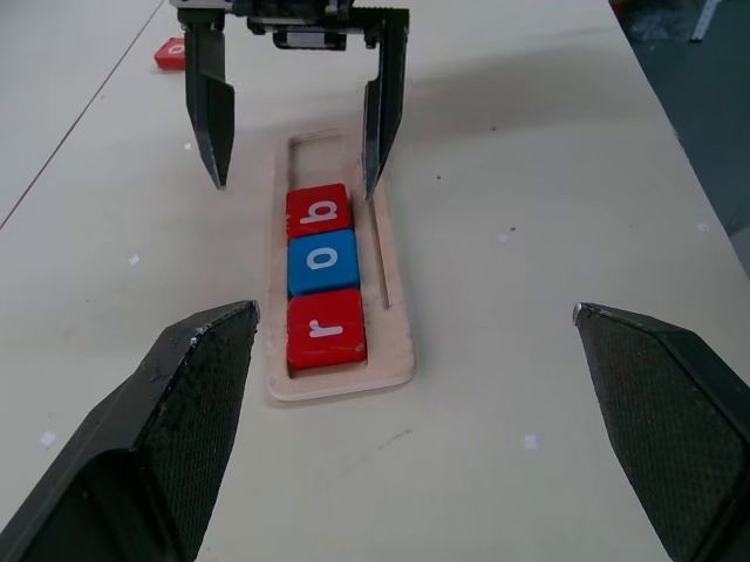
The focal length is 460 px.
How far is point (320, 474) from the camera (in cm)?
15.4
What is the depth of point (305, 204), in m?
0.220
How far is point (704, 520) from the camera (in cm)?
6.4
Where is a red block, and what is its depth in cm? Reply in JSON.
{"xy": [326, 321], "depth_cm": 18.1}
